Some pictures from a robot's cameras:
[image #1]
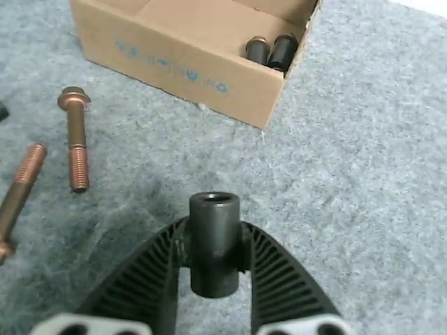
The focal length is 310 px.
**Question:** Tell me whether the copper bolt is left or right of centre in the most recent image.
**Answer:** left

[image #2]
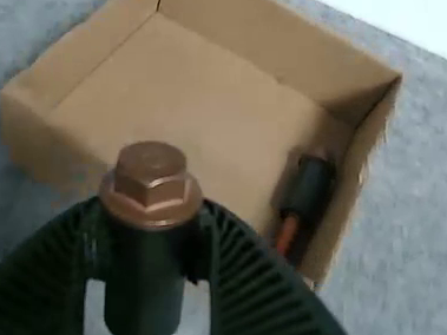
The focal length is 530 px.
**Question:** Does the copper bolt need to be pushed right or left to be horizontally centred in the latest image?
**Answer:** right

